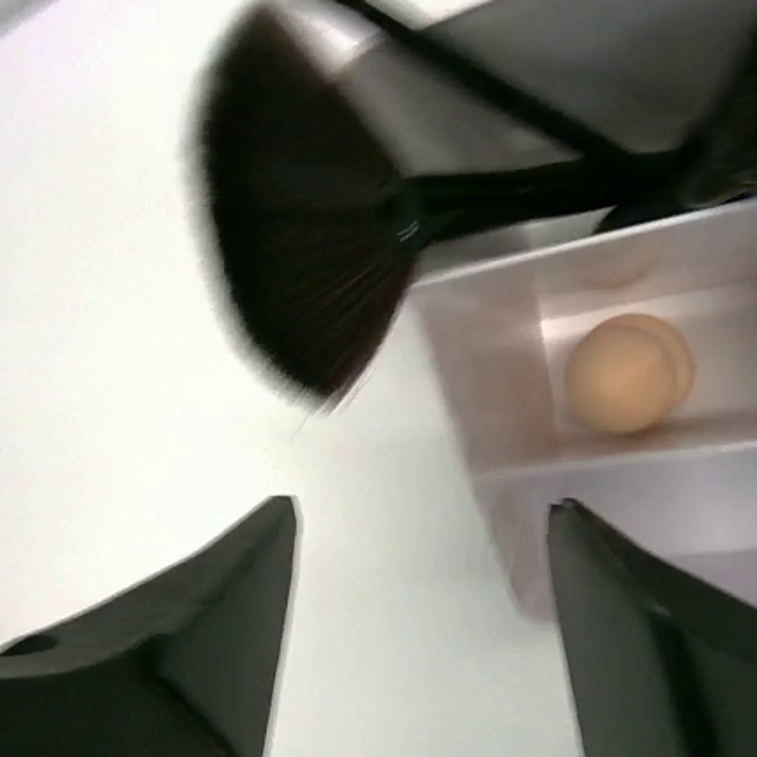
From the end effector fingertips to the black brush at x=322, y=226 it is 0.064 metres.
